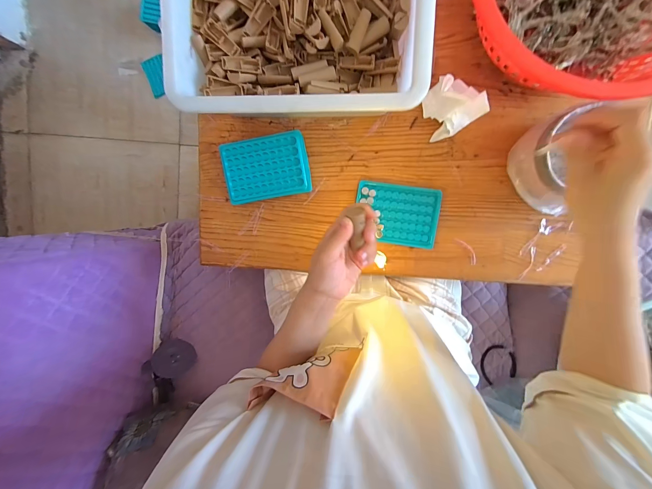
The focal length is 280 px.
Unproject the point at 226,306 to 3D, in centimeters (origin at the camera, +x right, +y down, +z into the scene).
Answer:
(-20.8, 12.9, 58.7)

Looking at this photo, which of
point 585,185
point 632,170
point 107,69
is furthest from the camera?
point 107,69

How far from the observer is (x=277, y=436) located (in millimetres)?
260

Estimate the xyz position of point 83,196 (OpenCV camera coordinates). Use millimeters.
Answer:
(-911, -180, 1053)

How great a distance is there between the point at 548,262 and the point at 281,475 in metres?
0.474

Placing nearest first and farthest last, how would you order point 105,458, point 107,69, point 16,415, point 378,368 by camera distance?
point 378,368
point 16,415
point 105,458
point 107,69

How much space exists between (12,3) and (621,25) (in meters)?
1.827

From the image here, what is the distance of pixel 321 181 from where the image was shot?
0.471 metres

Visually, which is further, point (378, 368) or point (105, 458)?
point (105, 458)

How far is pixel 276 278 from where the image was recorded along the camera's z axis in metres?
0.526

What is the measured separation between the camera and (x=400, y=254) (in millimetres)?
470

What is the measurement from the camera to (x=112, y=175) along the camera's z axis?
3.503 feet

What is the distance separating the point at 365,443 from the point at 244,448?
10.7cm

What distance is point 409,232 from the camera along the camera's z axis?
460 mm

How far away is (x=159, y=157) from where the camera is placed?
1056mm

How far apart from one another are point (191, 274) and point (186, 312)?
0.260 ft

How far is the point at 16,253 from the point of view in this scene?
0.386 m

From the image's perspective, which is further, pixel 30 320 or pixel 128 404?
pixel 128 404

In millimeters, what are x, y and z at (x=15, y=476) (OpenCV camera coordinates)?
(-416, 310, 376)

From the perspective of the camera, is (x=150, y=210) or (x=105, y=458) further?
(x=150, y=210)

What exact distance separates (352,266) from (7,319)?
1.470 ft

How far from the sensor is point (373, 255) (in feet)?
1.066

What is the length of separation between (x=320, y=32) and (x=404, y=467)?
1.569 feet
